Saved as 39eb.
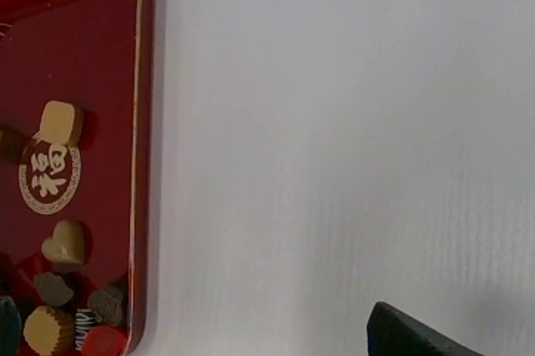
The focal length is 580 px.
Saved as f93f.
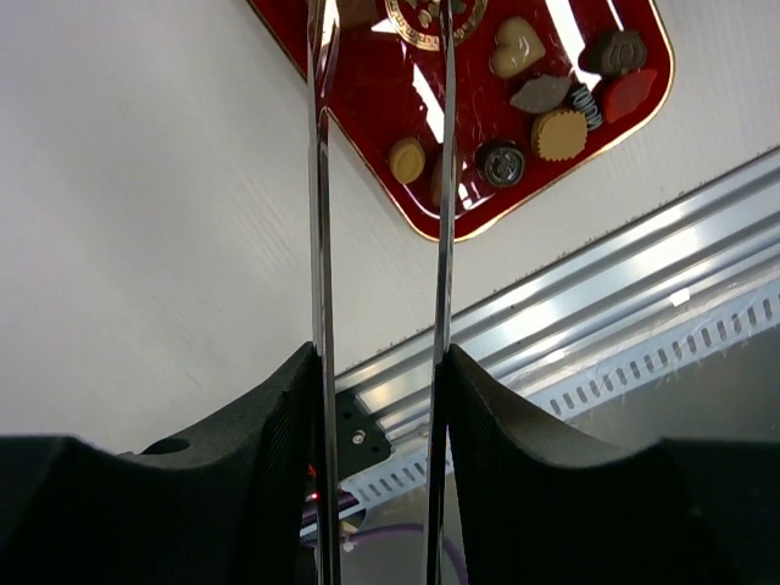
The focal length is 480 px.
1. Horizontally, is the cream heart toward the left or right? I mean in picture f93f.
Right.
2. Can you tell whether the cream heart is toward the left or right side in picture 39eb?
Left.
